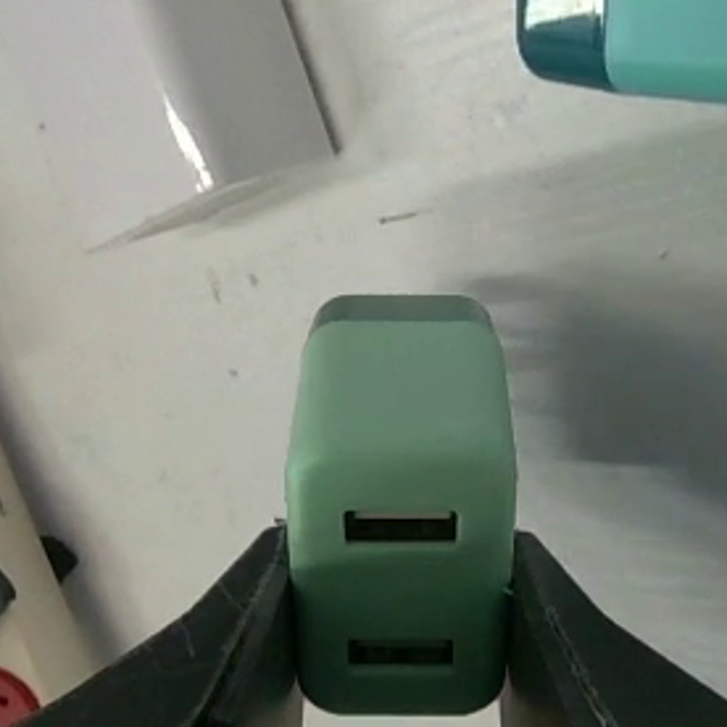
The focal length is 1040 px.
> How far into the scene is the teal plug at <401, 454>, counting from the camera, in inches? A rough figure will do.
5
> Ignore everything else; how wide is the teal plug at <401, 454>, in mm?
26
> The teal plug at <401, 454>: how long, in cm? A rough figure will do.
5
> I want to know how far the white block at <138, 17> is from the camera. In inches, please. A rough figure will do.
6
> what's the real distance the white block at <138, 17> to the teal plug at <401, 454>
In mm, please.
89
